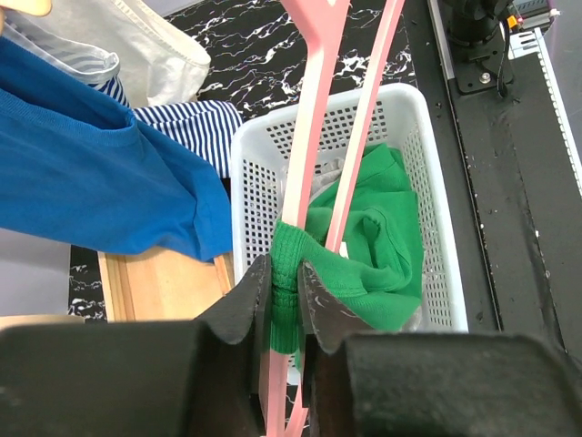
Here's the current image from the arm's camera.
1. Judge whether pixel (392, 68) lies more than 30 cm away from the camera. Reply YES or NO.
YES.
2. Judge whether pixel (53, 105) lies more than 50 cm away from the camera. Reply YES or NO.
NO.
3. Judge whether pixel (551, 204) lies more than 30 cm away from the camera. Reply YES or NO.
YES.
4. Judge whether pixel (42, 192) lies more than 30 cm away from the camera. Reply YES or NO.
YES.
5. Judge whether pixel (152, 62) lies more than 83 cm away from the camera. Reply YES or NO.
NO.
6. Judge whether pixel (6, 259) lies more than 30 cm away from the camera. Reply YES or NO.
YES.
